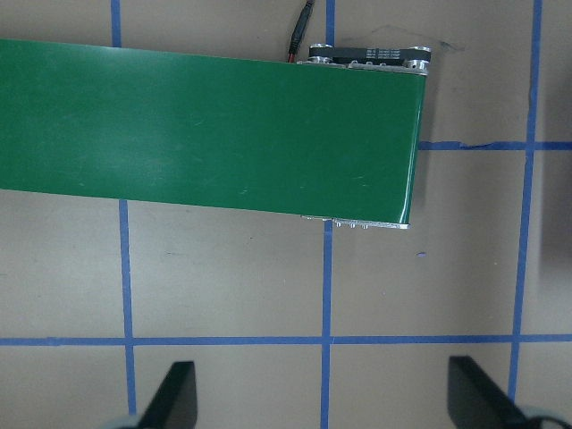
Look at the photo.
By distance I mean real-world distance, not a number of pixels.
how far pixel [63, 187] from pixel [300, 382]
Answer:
35.9 cm
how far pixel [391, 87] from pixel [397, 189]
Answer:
10.2 cm
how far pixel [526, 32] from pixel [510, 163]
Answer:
15.1 cm
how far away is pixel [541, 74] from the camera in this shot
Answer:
48.1 cm
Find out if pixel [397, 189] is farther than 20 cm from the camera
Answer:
yes
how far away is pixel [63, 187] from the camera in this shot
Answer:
41.8 cm
